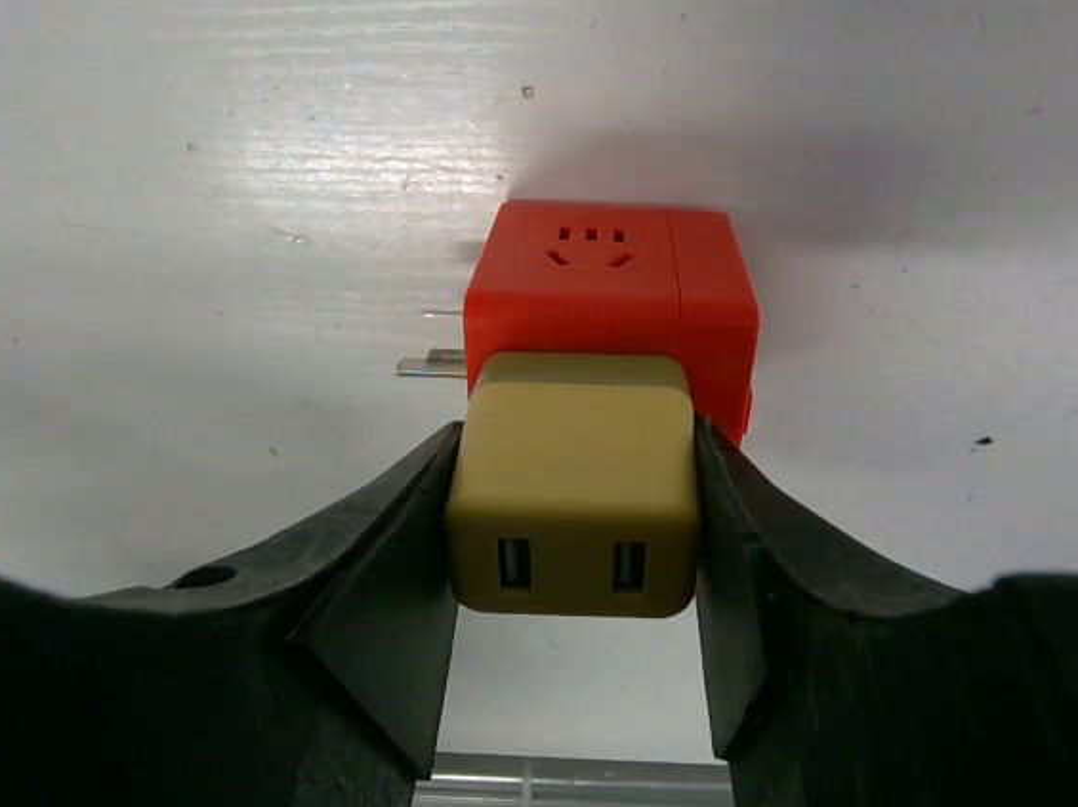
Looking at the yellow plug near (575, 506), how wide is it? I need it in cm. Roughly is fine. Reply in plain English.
A gripper closing on the yellow plug near (575, 506) needs an opening of about 4 cm.

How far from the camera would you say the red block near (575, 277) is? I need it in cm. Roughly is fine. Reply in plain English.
Measured from the camera, the red block near (575, 277) is 14 cm away.

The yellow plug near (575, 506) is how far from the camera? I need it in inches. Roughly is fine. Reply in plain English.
From where the picture was taken, the yellow plug near (575, 506) is about 4 in away.

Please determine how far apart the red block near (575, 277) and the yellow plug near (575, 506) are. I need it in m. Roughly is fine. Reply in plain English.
The yellow plug near (575, 506) lies at a distance from the red block near (575, 277) of about 0.05 m.

